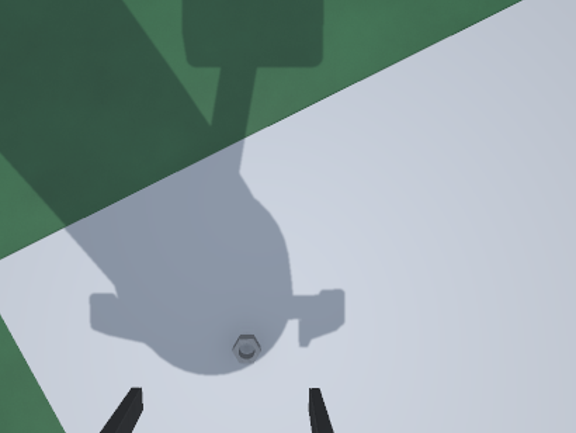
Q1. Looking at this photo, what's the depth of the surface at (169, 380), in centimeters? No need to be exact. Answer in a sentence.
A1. The distance between the lens and the surface at (169, 380) is 20 cm.

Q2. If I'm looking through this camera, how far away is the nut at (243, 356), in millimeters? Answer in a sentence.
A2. From the lens, the nut at (243, 356) is about 201 mm away.

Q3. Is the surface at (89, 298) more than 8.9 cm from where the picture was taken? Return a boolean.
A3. true

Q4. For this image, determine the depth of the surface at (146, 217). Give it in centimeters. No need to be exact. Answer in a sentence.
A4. The surface at (146, 217) is at a depth of 20 cm.

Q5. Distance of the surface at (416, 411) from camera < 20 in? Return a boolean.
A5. true

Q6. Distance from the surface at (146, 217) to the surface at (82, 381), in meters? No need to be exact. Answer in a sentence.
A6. The straight-line distance between the surface at (82, 381) and the surface at (146, 217) is 0.09 m.

